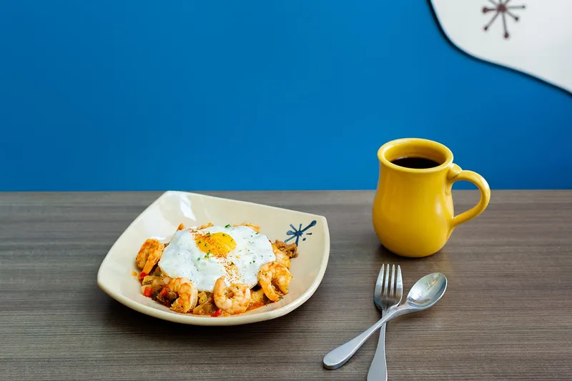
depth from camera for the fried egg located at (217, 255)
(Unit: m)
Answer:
0.732 meters
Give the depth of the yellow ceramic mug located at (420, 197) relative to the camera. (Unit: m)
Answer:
0.750 meters
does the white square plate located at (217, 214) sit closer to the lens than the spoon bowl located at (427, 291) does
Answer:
No
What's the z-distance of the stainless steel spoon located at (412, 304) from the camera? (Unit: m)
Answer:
0.712 meters
